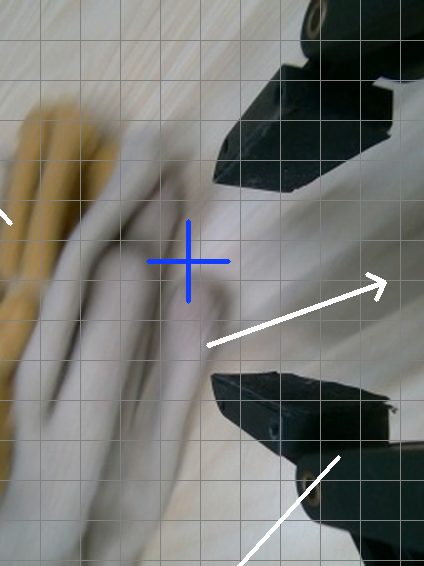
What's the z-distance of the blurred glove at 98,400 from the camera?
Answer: Approx. 11.9 cm
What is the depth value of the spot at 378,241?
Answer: Approx. 11.4 cm
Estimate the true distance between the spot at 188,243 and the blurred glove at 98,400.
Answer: Approx. 6.2 cm
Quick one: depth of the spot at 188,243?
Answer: Approx. 14.0 cm
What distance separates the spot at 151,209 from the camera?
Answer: Approx. 13.5 cm
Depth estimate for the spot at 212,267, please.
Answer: Approx. 13.6 cm
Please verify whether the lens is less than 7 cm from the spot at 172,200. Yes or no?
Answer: No
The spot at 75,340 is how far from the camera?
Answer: Approx. 12.2 cm
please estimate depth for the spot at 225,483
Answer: Approx. 13.3 cm
